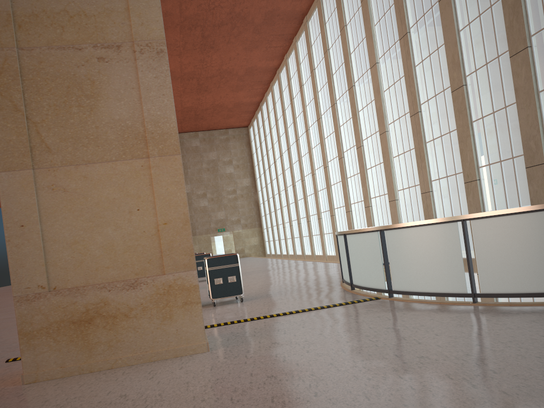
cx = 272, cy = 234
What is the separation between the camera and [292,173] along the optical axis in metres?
43.2

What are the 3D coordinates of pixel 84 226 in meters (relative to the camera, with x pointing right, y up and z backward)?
(-3.21, 0.14, -8.02)

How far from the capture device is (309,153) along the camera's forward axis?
37210mm

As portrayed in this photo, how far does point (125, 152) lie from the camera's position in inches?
323

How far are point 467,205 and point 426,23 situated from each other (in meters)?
7.76

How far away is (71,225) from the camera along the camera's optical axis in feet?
26.2

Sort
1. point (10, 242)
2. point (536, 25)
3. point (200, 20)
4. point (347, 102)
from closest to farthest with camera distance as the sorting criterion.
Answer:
1. point (10, 242)
2. point (536, 25)
3. point (347, 102)
4. point (200, 20)

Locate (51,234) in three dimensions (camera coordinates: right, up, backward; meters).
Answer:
(-3.71, 0.00, -7.92)

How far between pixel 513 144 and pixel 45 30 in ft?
45.2

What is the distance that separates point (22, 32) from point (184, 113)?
154 ft

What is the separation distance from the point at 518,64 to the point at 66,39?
42.4ft

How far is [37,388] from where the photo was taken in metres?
7.33

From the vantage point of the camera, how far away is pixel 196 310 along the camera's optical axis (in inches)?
326

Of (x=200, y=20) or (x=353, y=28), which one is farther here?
(x=200, y=20)

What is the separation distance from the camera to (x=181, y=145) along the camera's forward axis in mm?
61738

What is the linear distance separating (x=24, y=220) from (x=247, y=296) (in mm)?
9255

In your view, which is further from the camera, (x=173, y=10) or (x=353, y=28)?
(x=173, y=10)

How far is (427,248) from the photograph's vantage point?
33.0 ft

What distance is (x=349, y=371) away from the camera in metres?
5.99

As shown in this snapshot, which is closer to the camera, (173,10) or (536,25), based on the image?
(536,25)

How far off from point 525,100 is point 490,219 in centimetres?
757

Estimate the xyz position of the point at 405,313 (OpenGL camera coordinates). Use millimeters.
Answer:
(2637, -1553, -9315)

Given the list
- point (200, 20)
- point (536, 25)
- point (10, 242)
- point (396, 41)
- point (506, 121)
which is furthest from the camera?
point (200, 20)
